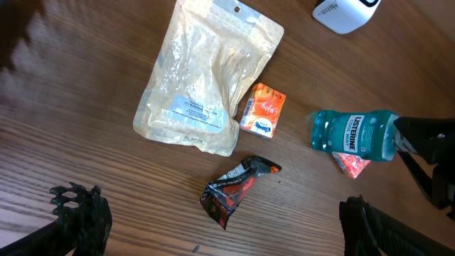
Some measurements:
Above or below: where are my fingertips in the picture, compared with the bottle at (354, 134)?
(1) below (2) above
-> 1
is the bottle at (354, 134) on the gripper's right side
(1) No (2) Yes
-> 2
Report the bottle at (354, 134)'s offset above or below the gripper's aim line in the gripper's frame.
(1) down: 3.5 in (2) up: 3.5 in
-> 1
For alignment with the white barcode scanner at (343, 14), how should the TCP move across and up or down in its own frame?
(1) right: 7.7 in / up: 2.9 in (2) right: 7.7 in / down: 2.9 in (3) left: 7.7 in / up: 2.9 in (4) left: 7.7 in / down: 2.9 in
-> 1
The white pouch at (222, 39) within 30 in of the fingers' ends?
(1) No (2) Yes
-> 2
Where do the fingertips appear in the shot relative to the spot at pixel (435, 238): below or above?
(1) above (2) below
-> 1
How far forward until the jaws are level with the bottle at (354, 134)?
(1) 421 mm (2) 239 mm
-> 2
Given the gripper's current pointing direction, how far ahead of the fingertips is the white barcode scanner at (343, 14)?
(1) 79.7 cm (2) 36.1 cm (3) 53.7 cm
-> 2
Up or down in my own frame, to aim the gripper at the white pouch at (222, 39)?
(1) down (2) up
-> 2
